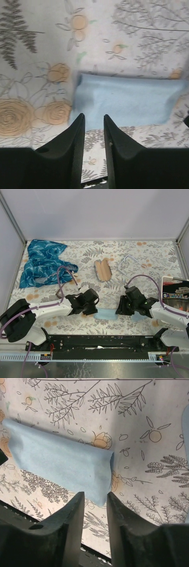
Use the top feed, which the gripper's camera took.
The cloth at (126, 100) lies ahead of the gripper tips, along the gripper axis, by 0.03 metres.
Laterally, the cloth at (126, 100) lies away from the gripper tips by 0.03 metres right.
